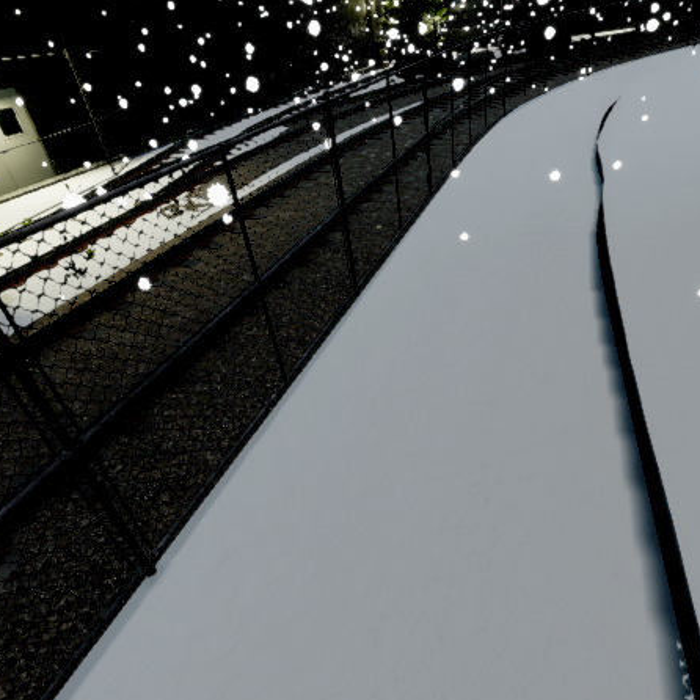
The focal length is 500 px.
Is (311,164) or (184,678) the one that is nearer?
(184,678)

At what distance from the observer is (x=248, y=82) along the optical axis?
734 cm

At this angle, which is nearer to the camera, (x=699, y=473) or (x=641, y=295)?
(x=699, y=473)

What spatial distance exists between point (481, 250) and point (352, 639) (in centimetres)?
585

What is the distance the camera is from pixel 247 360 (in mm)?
5232

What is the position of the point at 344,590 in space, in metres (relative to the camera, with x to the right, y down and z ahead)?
(-0.03, 1.49, 2.93)

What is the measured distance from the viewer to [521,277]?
6.88 meters

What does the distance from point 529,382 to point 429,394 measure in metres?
1.12

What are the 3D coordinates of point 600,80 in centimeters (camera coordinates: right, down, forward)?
(925, -975, 1950)

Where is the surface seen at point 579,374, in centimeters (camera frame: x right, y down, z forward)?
(229, 26, 492)

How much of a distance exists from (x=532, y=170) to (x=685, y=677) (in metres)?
9.65

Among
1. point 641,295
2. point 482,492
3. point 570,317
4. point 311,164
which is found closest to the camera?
point 482,492

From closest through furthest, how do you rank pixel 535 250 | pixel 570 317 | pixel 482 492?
pixel 482 492 < pixel 570 317 < pixel 535 250

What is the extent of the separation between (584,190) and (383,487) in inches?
316

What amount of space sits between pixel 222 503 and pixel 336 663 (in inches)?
59.0

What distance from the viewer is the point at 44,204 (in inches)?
564

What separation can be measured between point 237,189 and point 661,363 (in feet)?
34.3

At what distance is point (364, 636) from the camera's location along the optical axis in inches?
107

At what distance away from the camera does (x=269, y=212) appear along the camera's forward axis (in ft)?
32.2

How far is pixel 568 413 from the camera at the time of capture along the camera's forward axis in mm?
4459

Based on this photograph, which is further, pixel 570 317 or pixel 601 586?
pixel 570 317

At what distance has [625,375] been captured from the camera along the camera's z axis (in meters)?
4.34

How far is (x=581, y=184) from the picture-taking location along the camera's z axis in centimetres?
968
